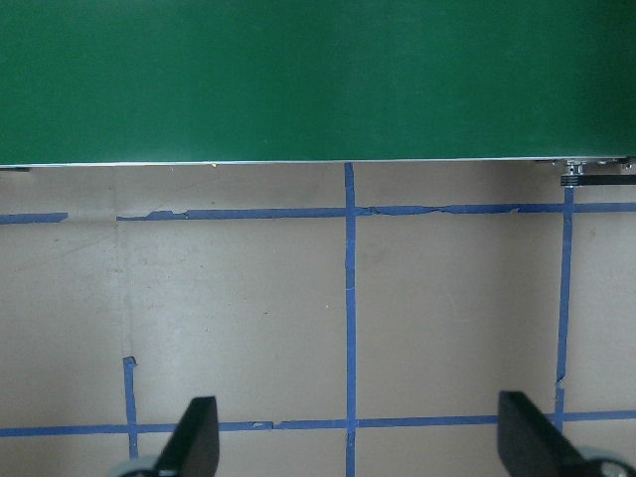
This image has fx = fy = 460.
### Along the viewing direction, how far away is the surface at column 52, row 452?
Approx. 0.523 m.

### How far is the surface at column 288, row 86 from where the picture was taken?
Approx. 0.413 m.

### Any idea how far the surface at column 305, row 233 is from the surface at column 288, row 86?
Approx. 0.158 m.

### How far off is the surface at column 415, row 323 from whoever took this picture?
Approx. 0.516 m.

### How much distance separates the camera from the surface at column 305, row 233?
Approx. 0.502 m.

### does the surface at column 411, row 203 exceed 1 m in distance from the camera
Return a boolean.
False

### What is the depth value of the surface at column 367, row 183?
Approx. 0.498 m.

